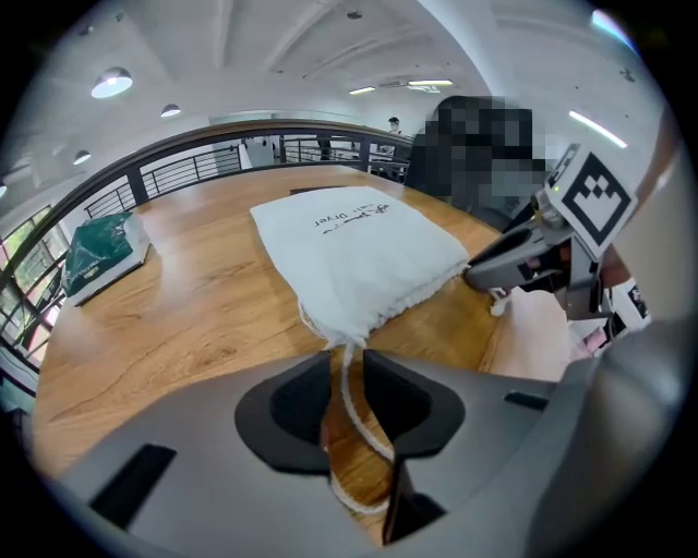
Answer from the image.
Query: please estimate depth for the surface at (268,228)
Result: Approx. 201 millimetres.
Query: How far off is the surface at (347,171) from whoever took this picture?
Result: Approx. 655 millimetres.
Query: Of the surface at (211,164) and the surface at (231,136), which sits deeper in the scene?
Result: The surface at (211,164).
